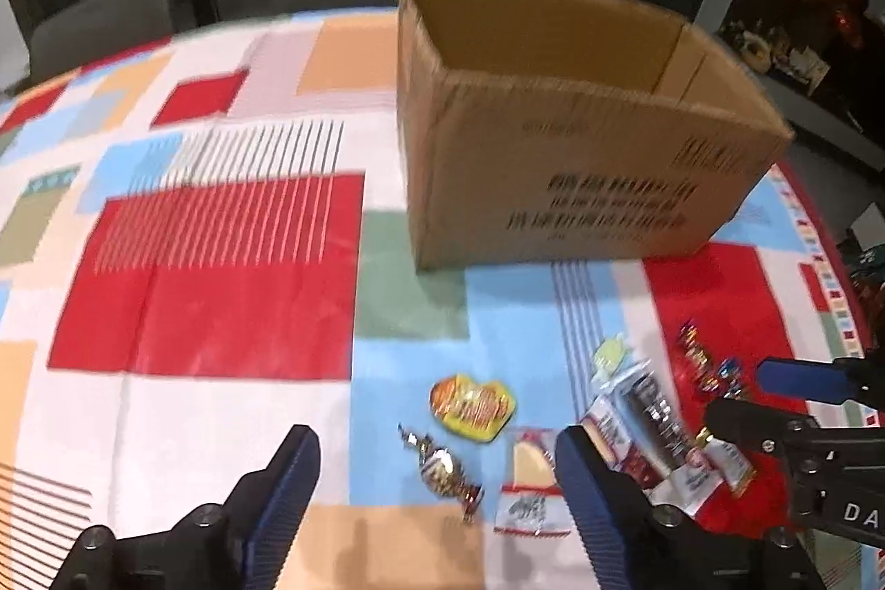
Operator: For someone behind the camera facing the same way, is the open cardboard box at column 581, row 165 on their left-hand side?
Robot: no
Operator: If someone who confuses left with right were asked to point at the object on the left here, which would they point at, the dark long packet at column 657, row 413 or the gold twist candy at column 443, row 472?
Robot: the dark long packet
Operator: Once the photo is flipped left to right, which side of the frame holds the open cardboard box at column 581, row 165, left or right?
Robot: left
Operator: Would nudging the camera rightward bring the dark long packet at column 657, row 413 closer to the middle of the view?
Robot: yes
